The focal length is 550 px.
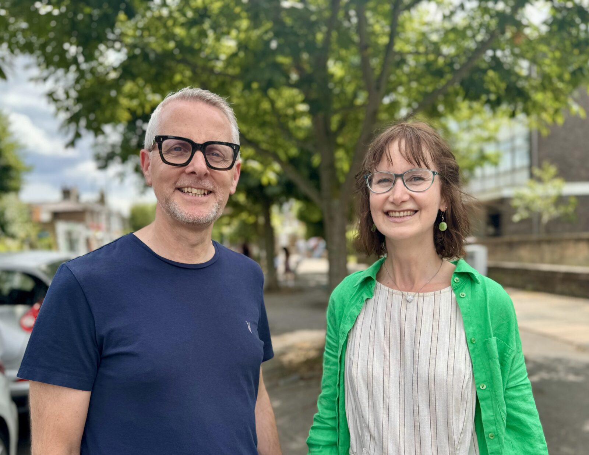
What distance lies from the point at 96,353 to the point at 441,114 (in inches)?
329

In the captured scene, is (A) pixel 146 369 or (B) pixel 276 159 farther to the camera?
(B) pixel 276 159

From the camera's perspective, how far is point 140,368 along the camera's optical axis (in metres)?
1.70

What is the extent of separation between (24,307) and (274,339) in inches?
188

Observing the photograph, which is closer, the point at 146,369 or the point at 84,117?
the point at 146,369

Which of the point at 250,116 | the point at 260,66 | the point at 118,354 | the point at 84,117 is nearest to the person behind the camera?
the point at 118,354

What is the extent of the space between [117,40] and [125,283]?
226 inches

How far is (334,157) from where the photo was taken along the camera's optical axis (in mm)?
7832

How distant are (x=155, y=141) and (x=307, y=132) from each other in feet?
28.8

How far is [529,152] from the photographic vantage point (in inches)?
1174

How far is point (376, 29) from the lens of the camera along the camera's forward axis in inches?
359

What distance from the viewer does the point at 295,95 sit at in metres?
9.70

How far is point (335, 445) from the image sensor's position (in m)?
2.14

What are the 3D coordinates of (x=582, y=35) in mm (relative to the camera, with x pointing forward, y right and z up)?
(6688, 3533, 2361)

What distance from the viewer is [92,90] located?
22.2 ft

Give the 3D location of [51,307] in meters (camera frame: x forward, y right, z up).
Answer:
(1.64, -0.73, -0.24)

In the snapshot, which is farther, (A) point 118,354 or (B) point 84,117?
(B) point 84,117

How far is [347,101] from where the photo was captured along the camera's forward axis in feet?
30.6

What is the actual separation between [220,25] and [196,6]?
71cm

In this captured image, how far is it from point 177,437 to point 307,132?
927cm

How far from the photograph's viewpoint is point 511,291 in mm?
15500

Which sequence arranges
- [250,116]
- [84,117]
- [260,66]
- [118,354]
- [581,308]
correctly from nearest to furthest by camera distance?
1. [118,354]
2. [260,66]
3. [84,117]
4. [250,116]
5. [581,308]

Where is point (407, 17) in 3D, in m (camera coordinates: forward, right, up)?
(9.22, 1.91, 3.55)
